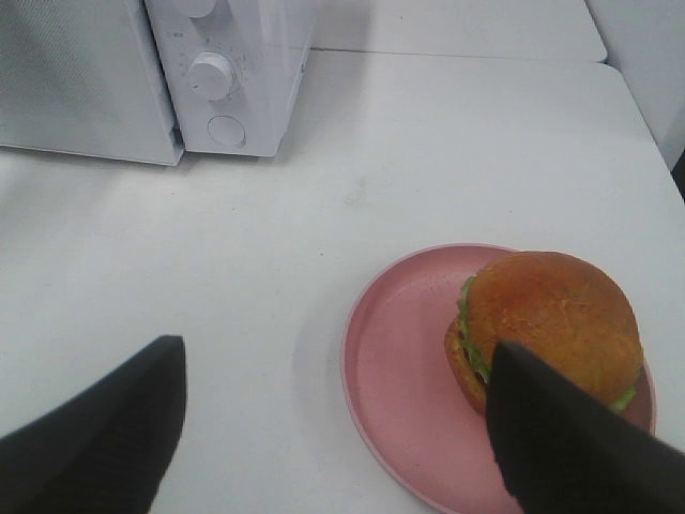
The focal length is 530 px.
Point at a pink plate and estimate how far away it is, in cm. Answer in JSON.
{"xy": [395, 387], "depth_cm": 36.7}
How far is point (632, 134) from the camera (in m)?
0.569
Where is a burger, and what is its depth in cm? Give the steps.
Location: (548, 322)
Edge pixels: (450, 325), (641, 346)
Span in pixels = sqrt((641 - 450)^2 + (346 - 325)^2) = 192 px
Physical span: about 11.7 cm
Distance from the camera = focal length * physical span / span in pixels = 530 * 11.7 / 192 = 32.3 cm
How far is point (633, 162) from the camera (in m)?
0.539
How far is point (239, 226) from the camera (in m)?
0.485
